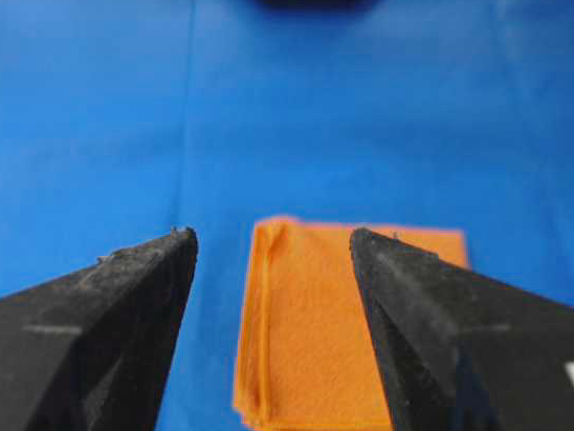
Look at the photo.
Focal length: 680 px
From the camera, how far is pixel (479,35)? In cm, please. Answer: 65.8
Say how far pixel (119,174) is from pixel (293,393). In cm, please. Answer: 23.1
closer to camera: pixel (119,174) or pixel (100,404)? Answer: pixel (100,404)
